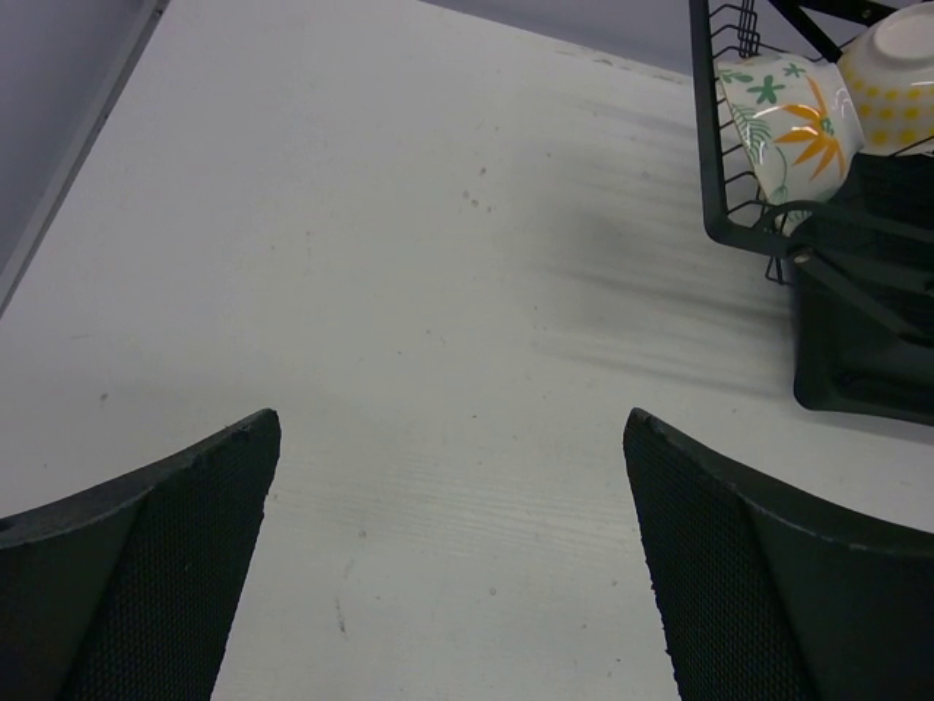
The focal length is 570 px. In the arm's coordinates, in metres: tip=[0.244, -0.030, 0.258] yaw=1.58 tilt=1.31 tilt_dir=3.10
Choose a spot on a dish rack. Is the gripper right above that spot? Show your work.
Dish rack: at (854, 263)
Where the gripper would land: (386, 561)
Offset right in the image ≈ 0.246 m
Offset up in the image ≈ 0.147 m
Image right, in the arm's axes = (cos(yaw), sin(yaw)) = (cos(1.58), sin(1.58)) = (-0.009, 1.000)
Image up, in the arm's axes = (-sin(yaw), cos(yaw)) = (-1.000, -0.009)
Move = offset right · image right + offset up · image up = 0.246 · (-0.009, 1.000) + 0.147 · (-1.000, -0.009) = (-0.149, 0.245) m
Goal = tip + move = (0.244, -0.030) + (-0.149, 0.245) = (0.095, 0.215) m
Length of the move = √((-0.149)² + 0.245²) = 0.287 m
Lined up (within 0.02 m)? 0.287 ≥ 0.02, so no
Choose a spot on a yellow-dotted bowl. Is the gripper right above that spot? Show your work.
Yellow-dotted bowl: at (886, 66)
Where the gripper would land: (386, 561)
Offset right in the image ≈ 0.314 m
Offset up in the image ≈ 0.311 m
Image right, in the arm's axes = (cos(yaw), sin(yaw)) = (cos(1.58), sin(1.58)) = (-0.009, 1.000)
Image up, in the arm's axes = (-sin(yaw), cos(yaw)) = (-1.000, -0.009)
Move = offset right · image right + offset up · image up = 0.314 · (-0.009, 1.000) + 0.311 · (-1.000, -0.009) = (-0.314, 0.311) m
Goal = tip + move = (0.244, -0.030) + (-0.314, 0.311) = (-0.070, 0.281) m
Length of the move = √((-0.314)² + 0.311²) = 0.442 m
Lined up (within 0.02 m)? 0.442 ≥ 0.02, so no
